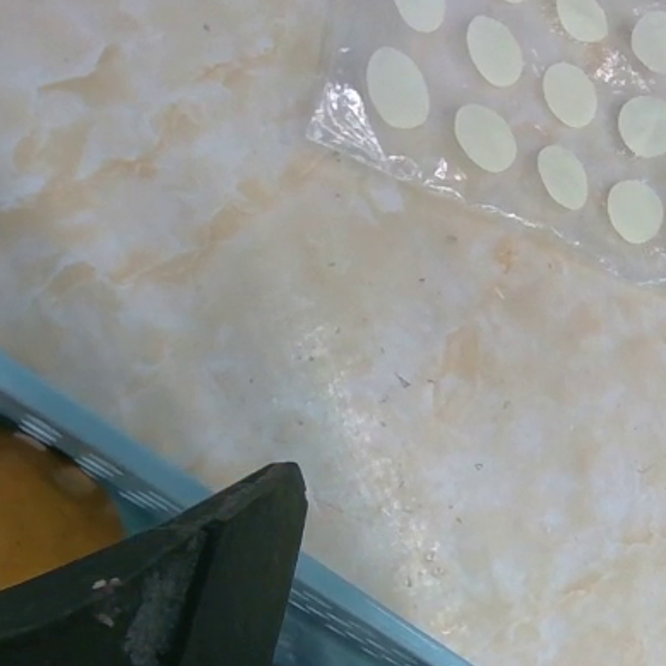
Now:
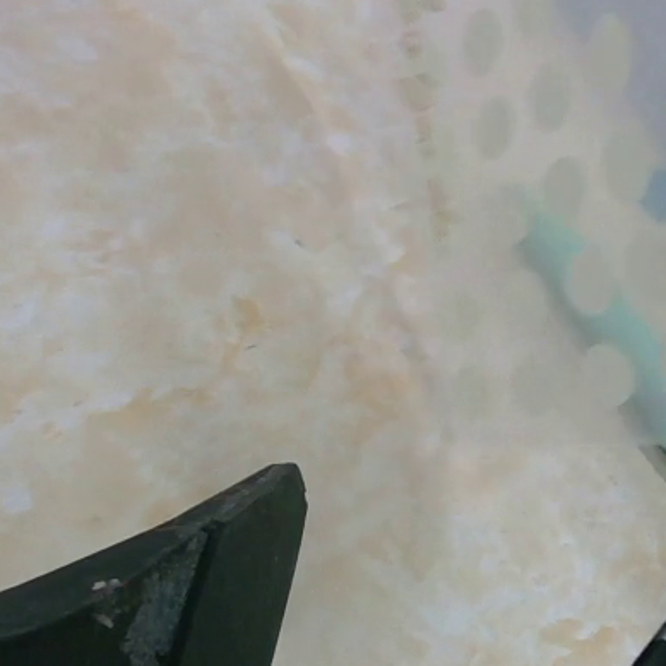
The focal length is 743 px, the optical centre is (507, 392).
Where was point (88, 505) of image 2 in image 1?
[447, 221]
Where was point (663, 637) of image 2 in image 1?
out of view
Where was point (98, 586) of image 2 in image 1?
on the gripper
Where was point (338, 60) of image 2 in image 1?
out of view
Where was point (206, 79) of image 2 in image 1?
out of view
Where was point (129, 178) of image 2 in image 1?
out of view
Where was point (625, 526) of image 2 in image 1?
out of view
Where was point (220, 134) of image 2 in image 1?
out of view
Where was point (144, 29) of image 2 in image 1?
out of view
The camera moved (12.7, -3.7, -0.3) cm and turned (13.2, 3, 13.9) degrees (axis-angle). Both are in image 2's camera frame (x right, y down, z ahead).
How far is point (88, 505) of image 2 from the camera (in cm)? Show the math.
Match in image 1: (447, 221)
Lens distortion: small
With the camera's turn undone = (447, 221) rotated by (-13.2, -3, -13.9) degrees = (391, 417)
Shift in x = 391 - 88 = 303 px
Pixels from centre = 391 - 507 = -116 px
Depth = (focal length * move right - pixels from centre * move ahead) / shift = (743 * 12.7 - (-116) * (-0.3)) / 303 = (9436.1 - 34.8) / 303 = 9401.3 / 303 = 31.0 cm
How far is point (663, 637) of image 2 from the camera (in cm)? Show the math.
Match in image 1: out of view, so can't triangulate
Depth ≈ 44.1 cm
